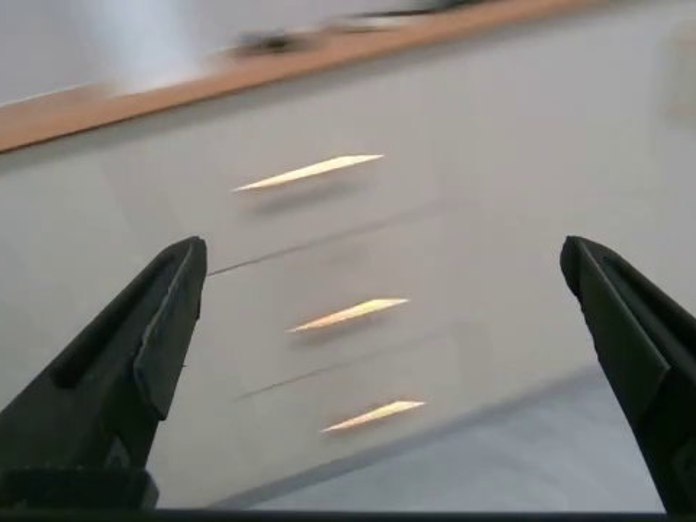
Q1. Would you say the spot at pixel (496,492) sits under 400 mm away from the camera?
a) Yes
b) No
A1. b

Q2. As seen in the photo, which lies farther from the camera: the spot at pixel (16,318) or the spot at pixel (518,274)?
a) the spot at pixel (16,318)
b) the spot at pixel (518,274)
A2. b

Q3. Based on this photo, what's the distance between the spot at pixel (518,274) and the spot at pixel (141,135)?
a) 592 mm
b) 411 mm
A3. a

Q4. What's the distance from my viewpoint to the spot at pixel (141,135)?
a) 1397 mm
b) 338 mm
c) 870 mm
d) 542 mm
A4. d

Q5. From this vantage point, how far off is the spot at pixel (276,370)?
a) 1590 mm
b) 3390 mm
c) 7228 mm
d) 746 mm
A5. d

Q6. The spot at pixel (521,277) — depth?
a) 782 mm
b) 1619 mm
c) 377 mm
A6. a

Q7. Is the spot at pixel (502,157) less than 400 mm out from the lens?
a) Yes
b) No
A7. b

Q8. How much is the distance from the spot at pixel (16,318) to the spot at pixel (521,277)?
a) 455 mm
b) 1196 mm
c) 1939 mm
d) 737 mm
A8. d

